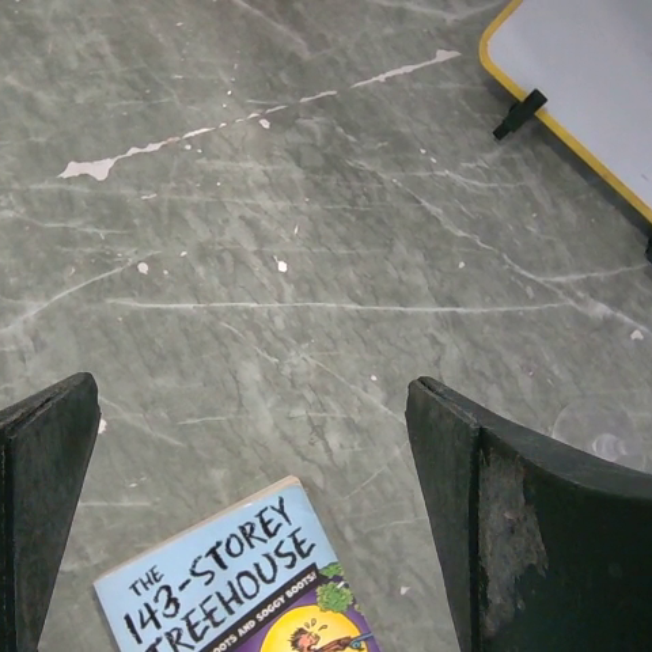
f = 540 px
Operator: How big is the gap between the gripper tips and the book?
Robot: 20 cm
